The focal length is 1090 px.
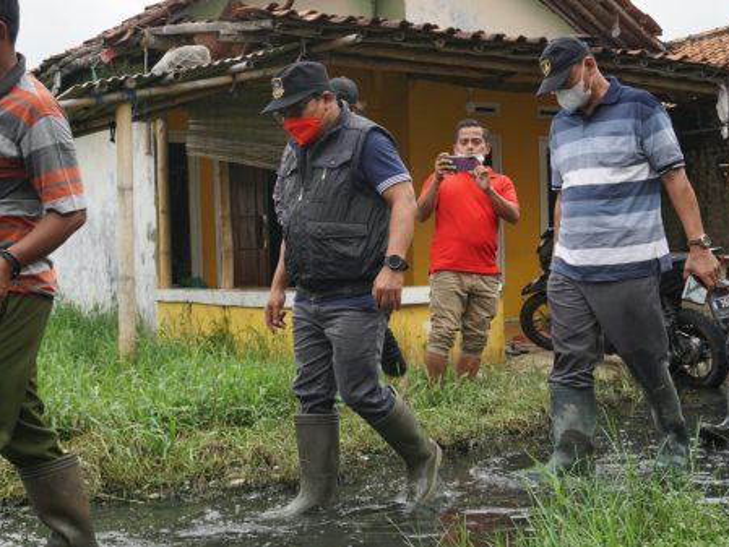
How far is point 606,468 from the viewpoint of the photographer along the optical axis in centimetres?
518

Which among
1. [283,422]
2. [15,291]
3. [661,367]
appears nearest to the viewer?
[15,291]

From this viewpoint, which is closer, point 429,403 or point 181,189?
point 429,403

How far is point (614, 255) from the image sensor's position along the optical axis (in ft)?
15.9

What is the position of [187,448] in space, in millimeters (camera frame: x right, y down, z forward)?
(-919, 911, 5618)

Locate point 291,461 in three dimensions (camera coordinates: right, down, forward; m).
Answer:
(-0.37, 0.95, 5.48)

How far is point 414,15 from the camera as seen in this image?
1286 centimetres

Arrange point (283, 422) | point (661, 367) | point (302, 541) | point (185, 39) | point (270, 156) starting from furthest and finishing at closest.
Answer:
point (185, 39), point (270, 156), point (283, 422), point (661, 367), point (302, 541)

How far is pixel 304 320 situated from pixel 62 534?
1.51 metres

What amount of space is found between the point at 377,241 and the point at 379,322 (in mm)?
342

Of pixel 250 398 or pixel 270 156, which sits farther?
pixel 270 156

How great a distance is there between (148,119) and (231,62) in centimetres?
162

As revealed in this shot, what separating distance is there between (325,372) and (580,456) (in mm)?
1253

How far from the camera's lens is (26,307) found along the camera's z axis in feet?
10.9

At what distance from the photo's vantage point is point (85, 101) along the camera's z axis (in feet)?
27.2

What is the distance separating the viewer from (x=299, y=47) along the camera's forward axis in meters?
8.32

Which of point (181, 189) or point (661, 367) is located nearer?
point (661, 367)

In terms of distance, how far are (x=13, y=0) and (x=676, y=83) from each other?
30.3ft

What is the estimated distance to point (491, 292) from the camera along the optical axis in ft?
24.5

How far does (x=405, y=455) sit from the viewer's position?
4735 millimetres

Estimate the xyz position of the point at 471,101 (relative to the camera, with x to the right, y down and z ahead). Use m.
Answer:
(1.20, -1.93, 12.24)

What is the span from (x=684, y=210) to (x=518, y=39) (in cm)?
507

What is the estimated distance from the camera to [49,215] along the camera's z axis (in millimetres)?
3272
